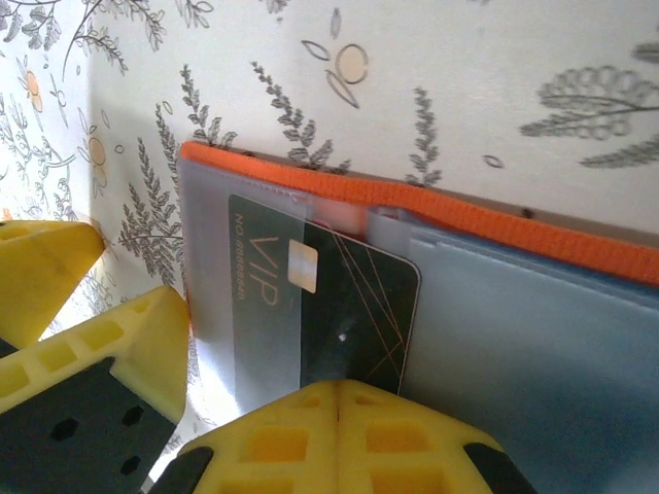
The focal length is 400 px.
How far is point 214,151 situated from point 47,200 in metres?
0.16

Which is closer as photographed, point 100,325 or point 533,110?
point 533,110

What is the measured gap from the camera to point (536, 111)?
0.203 ft

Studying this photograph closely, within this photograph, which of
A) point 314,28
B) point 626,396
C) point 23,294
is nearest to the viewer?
point 626,396

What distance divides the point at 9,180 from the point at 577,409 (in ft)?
1.00

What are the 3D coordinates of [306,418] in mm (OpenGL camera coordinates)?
(-5, -31, -72)

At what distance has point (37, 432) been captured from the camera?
0.302 feet

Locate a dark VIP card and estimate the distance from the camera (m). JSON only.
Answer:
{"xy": [345, 298], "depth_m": 0.090}

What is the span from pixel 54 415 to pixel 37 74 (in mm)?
152

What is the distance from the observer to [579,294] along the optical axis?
6.1cm

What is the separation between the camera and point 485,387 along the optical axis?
76 millimetres

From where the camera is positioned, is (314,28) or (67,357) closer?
(314,28)

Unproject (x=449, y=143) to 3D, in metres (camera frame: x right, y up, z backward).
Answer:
(0.021, 0.018, -0.072)

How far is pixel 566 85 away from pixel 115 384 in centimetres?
11.8

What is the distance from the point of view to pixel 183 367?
0.13m

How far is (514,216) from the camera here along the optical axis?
0.07 metres

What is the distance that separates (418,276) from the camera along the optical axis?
0.255 ft

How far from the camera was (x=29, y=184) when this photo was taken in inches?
8.74
